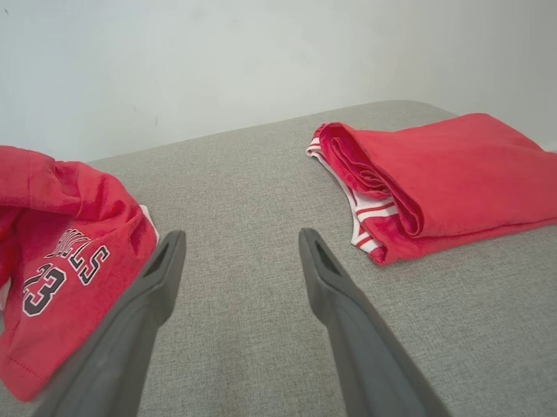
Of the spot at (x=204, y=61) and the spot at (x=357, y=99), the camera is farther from the spot at (x=357, y=99).
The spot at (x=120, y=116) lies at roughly 56.8 cm from the camera.
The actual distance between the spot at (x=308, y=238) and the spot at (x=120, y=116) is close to 60.4 cm.
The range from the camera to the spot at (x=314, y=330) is 17.2 cm.
